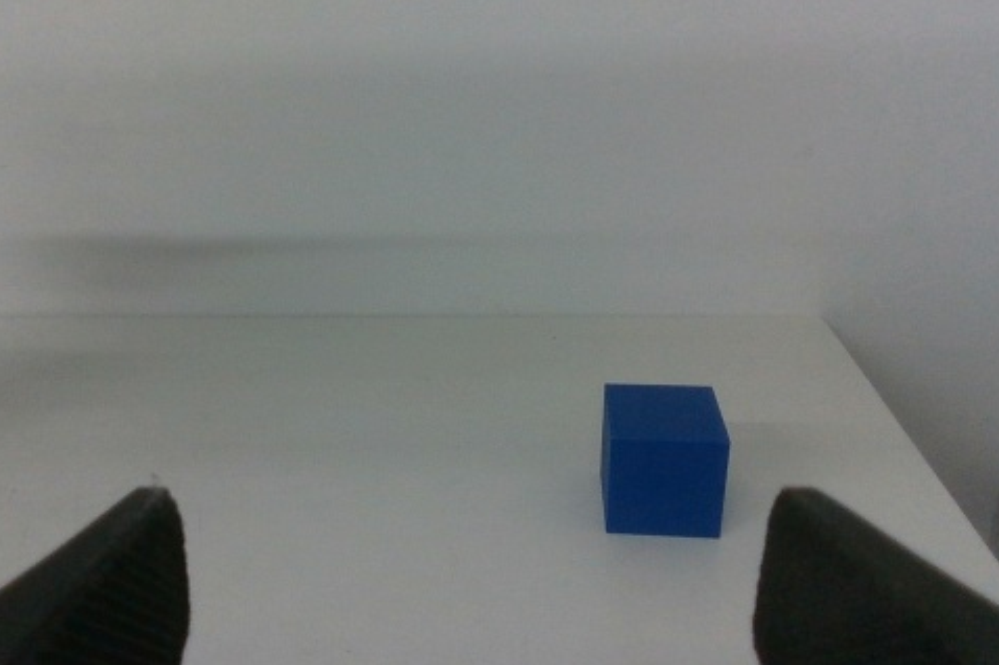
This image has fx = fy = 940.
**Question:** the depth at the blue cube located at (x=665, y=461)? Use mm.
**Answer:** approx. 410mm

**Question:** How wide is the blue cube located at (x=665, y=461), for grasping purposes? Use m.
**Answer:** approx. 0.053m

